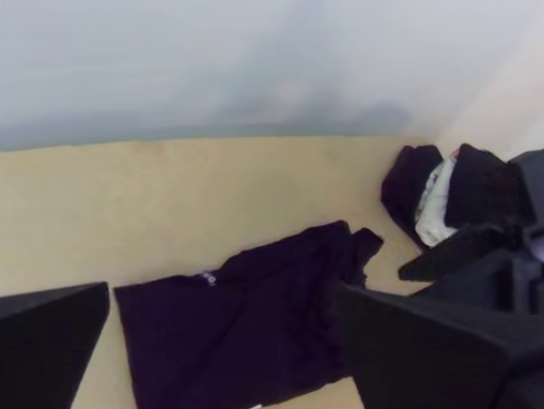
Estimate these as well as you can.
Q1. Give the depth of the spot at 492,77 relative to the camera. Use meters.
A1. Somewhere near 0.838 m.

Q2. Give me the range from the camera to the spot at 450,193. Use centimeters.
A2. Looks like 54.8 cm.

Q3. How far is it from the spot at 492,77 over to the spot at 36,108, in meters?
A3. approx 1.036 m

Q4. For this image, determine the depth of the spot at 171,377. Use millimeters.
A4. Its depth is about 340 mm.

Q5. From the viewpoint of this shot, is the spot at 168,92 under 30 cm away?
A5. No.

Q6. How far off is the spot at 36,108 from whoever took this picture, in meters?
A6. I'd estimate 0.383 m.

